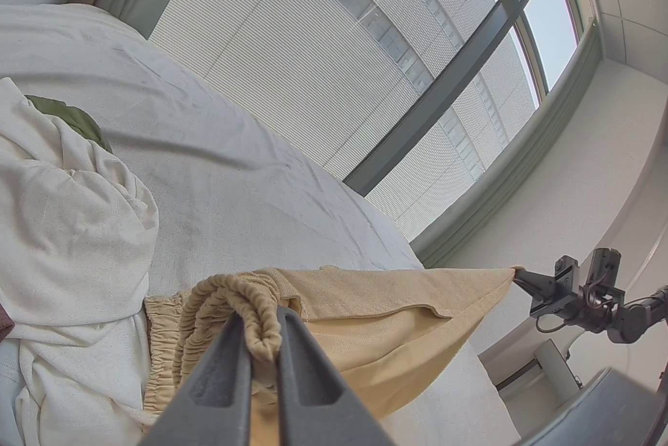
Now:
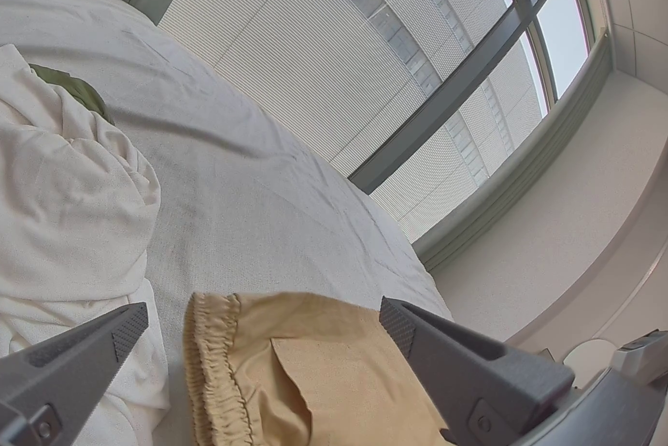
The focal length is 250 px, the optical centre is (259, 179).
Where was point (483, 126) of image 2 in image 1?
[477, 120]
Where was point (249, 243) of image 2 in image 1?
[245, 255]
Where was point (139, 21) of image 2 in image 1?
[130, 36]
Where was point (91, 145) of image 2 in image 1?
[91, 177]
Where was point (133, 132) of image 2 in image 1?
[129, 153]
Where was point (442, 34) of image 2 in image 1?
[432, 32]
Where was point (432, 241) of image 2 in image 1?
[431, 237]
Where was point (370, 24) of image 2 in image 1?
[359, 25]
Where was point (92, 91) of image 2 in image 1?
[88, 119]
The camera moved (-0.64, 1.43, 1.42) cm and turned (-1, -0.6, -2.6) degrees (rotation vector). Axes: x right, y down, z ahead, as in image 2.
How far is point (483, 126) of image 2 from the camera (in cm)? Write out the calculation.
Match in image 1: (477, 120)
Lens distortion: too large to triangulate
Depth by eye ≈ 124.6 cm
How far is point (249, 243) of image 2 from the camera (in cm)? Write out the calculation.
Match in image 1: (245, 255)
Lens distortion: small
With the camera's turn undone = (245, 255) rotated by (1, 0.6, 2.6) degrees = (244, 250)
Parallax in y = 250 - 243 = 7 px, too small to triangulate
Depth by eye ≈ 32.2 cm
